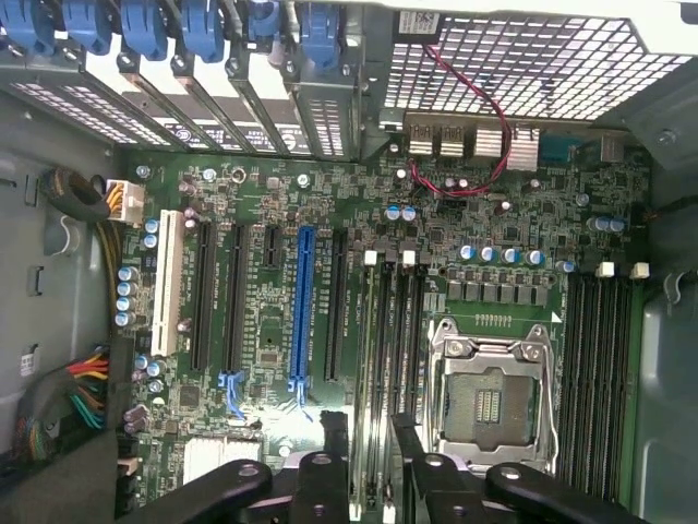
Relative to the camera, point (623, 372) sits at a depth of 25.7 centimeters.
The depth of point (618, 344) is 25.7 centimeters.
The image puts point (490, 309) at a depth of 26.1 centimeters.
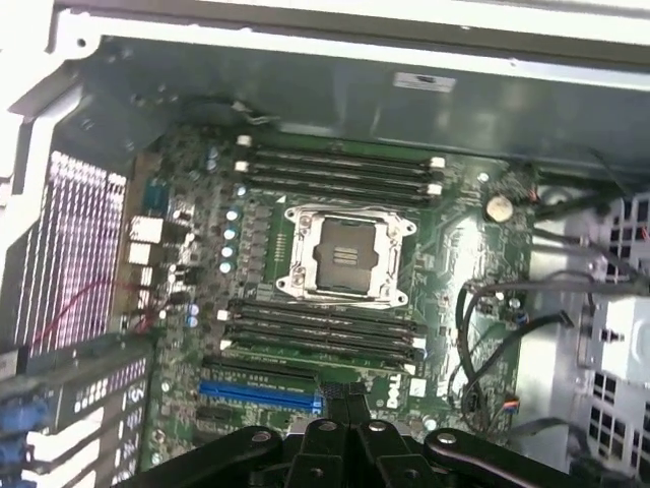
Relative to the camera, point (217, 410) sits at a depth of 31.4 centimeters.
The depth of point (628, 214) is 29.8 centimeters.
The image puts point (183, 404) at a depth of 31.8 centimeters.
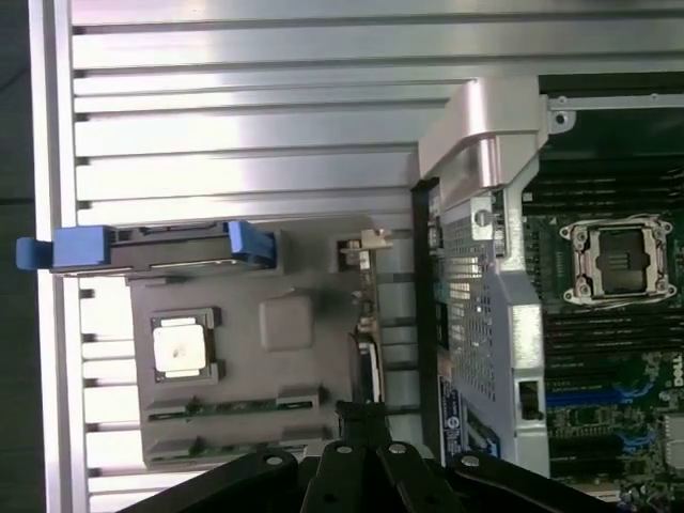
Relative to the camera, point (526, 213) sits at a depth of 36.7 centimeters.
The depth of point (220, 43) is 38.4 centimeters.
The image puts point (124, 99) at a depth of 38.0 centimeters.
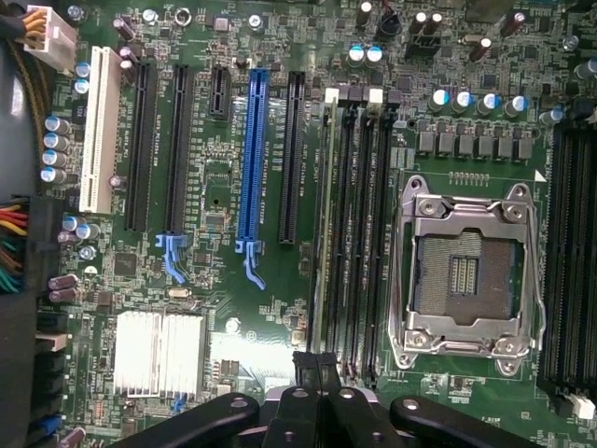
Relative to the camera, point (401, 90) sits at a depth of 19.8 centimeters.
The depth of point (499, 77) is 19.7 centimeters.
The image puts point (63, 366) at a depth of 20.0 centimeters.
